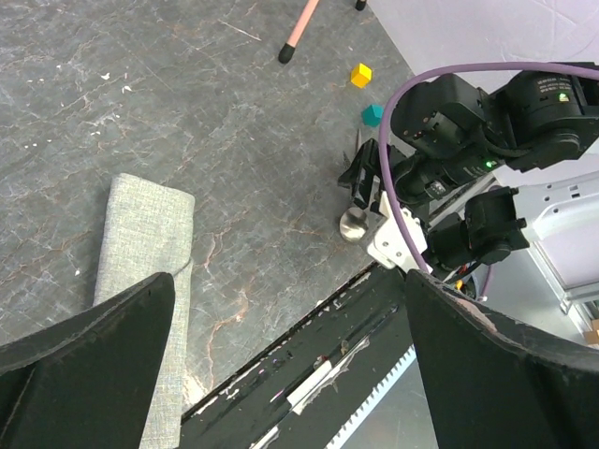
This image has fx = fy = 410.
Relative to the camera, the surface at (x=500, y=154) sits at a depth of 14.5 in.
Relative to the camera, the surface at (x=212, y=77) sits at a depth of 20.9 in.
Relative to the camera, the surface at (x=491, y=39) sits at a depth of 29.4 in.
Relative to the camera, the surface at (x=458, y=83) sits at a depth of 13.9 in.
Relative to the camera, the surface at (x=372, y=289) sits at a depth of 21.4 in.
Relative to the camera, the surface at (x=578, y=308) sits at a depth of 32.6 in.
